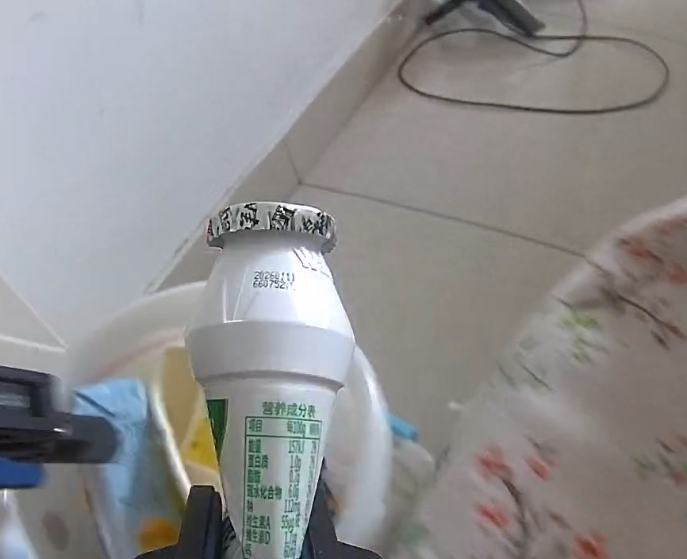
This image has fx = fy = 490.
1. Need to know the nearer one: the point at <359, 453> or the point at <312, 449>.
the point at <312, 449>
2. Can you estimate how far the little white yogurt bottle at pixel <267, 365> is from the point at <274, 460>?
around 1.7 cm
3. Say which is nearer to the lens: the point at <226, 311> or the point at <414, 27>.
the point at <226, 311>
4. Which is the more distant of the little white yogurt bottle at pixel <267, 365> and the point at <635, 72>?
the point at <635, 72>
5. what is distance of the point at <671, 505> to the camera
around 13.4 cm
